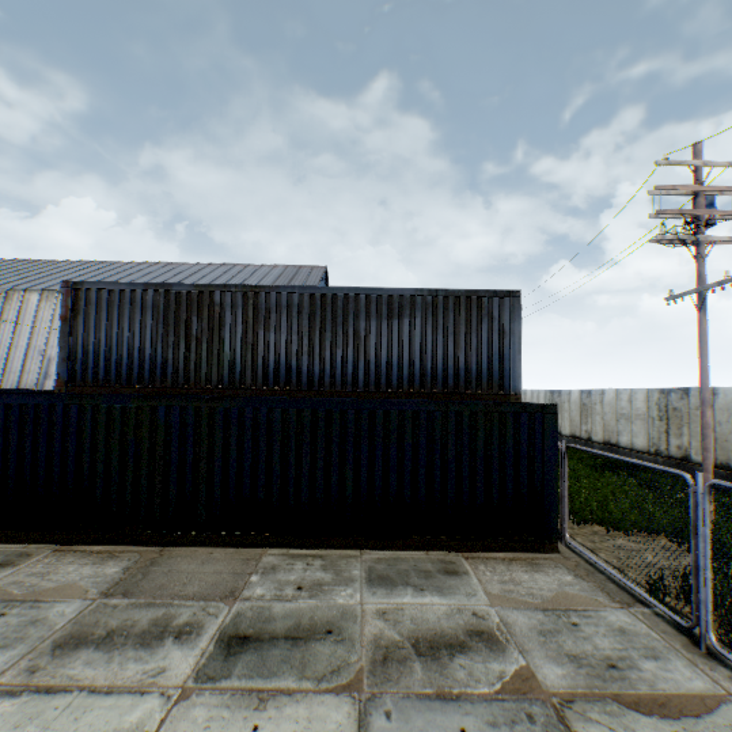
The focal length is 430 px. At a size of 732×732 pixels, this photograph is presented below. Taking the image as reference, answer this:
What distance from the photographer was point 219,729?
4028 mm

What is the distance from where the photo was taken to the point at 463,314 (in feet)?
38.2

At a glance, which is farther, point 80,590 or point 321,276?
point 321,276

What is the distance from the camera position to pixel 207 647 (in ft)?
17.5

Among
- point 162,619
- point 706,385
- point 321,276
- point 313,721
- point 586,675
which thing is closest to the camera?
point 313,721

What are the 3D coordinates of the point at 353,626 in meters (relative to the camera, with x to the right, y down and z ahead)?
(-0.16, 3.53, 5.86)

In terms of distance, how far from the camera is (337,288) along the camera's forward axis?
1164 centimetres

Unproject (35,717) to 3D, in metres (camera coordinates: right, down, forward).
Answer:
(-3.16, 3.36, 4.13)

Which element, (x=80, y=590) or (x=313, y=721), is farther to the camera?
(x=80, y=590)

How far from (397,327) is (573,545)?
6.40m

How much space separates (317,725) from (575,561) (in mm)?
6199

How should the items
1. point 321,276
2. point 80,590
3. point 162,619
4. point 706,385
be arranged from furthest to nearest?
point 321,276 > point 706,385 > point 80,590 > point 162,619

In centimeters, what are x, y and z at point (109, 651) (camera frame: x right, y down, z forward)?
(-309, 343, 521)

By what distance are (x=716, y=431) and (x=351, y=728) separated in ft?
57.2

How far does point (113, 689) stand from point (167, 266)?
158ft

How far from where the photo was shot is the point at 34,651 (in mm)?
5177

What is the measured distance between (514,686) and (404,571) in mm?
3174

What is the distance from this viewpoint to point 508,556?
8.56 m

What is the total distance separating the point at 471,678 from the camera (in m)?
4.84

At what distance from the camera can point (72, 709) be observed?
425 cm

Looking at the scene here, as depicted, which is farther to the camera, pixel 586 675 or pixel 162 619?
pixel 162 619

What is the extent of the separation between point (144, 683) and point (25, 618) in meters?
2.60

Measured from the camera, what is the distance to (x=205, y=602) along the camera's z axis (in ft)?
21.2
